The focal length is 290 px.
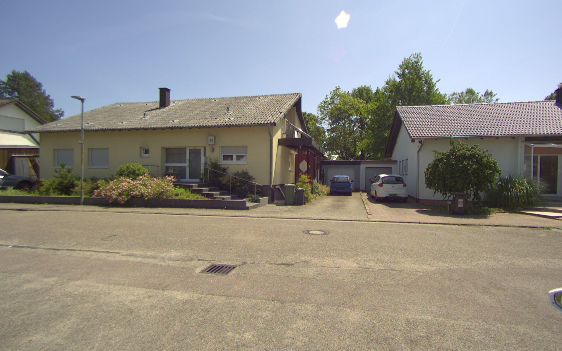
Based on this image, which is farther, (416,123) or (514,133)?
(416,123)

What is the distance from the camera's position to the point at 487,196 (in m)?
14.2

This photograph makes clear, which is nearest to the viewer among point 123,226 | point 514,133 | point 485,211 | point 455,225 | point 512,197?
point 123,226

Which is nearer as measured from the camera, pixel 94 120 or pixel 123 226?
pixel 123 226

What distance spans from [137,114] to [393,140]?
20.7m

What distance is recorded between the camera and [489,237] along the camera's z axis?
24.2ft

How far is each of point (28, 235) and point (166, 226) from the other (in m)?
3.05

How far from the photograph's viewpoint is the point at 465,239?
23.4 ft

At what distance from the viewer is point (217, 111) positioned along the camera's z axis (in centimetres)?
1823

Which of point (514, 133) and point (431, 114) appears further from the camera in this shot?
point (431, 114)

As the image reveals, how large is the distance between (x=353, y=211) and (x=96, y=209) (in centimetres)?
1037

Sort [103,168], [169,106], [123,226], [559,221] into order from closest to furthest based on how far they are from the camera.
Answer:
1. [123,226]
2. [559,221]
3. [103,168]
4. [169,106]

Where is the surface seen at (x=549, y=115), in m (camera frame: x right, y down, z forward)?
(15.10, -3.42, 16.36)

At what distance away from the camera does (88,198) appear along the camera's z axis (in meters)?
13.4

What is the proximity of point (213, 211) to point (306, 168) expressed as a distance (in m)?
10.2

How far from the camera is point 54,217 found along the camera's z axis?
29.6 feet

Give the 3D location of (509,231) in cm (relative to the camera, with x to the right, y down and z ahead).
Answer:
(645, 147, 820)

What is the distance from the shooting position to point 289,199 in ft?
49.3

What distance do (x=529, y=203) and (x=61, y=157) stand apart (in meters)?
26.8

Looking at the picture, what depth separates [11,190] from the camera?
14889 millimetres

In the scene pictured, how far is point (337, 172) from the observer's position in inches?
1047

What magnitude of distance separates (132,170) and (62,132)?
8557 millimetres

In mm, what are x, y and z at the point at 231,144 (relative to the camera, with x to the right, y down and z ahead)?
(-2938, -1800, 16414)
